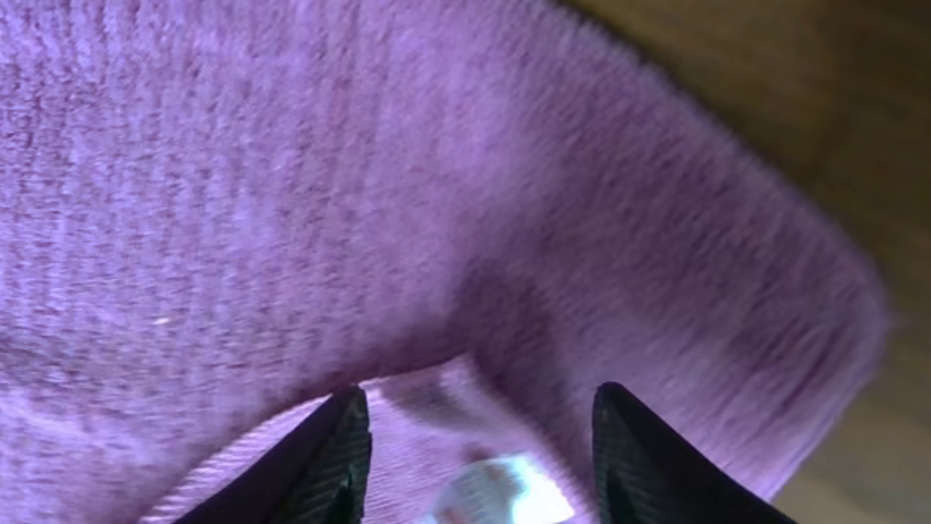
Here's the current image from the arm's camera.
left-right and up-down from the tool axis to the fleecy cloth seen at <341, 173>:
33 millimeters left; 33 millimeters up
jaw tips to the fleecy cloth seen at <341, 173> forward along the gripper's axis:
48 millimeters
